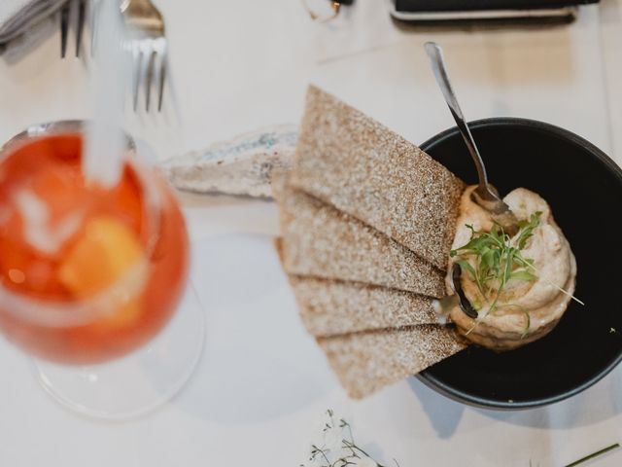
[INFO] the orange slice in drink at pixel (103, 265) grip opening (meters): 0.04
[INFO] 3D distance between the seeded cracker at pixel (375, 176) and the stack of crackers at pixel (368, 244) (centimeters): 3
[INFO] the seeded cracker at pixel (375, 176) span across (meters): 0.04
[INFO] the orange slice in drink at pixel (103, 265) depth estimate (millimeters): 461
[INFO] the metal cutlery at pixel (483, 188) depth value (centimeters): 60
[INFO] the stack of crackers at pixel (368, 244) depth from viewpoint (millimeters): 536
